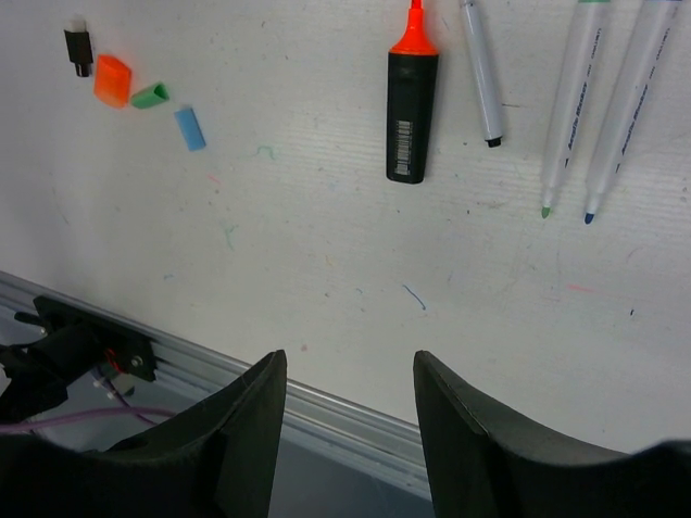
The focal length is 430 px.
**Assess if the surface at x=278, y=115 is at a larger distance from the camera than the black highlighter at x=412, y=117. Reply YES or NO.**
YES

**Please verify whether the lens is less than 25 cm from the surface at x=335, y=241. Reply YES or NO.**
NO

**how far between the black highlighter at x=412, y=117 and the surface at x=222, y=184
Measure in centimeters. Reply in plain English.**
Taking depth into account, the black highlighter at x=412, y=117 and the surface at x=222, y=184 are 17 cm apart.

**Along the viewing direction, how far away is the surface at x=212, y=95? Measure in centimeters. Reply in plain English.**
The distance from the camera to the surface at x=212, y=95 is 31 cm.

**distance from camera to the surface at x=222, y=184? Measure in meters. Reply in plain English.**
The surface at x=222, y=184 lies at roughly 0.34 m from the camera.

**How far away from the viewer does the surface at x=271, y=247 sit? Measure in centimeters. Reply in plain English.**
The surface at x=271, y=247 has a depth from the camera of 35 cm.

